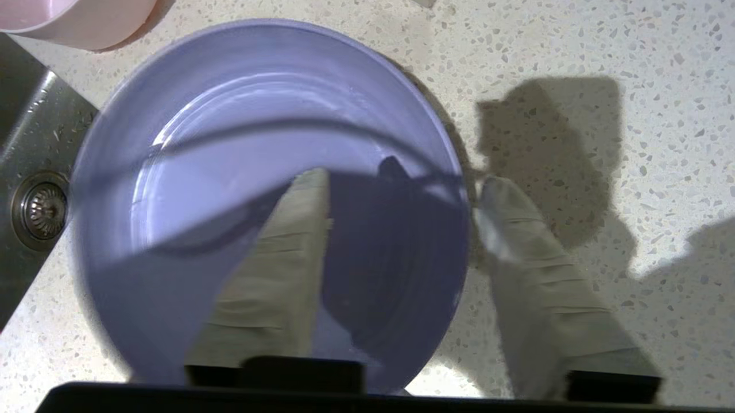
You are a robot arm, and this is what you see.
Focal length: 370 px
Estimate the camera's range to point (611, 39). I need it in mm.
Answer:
about 184 millimetres
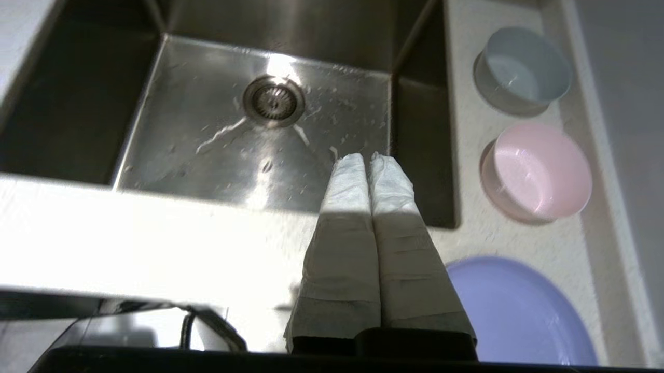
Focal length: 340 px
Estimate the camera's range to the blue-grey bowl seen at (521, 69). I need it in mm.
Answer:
about 487 millimetres
